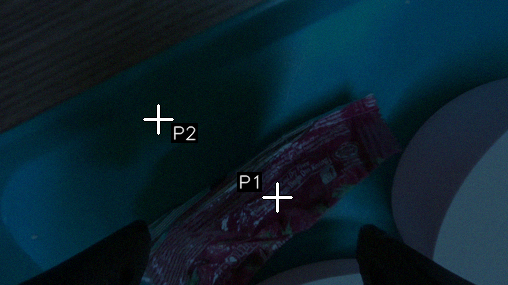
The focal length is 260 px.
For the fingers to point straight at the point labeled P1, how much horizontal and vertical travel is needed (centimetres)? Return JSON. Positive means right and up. {"right_cm": 1.1, "up_cm": 0.2}
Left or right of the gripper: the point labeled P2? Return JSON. {"estimate": "left"}
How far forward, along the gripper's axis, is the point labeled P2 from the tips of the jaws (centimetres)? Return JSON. {"estimate_cm": 3.9}
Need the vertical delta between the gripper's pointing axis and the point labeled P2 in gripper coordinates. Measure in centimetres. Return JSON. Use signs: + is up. {"up_cm": 3.1}
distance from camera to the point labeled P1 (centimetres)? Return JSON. {"estimate_cm": 11.2}
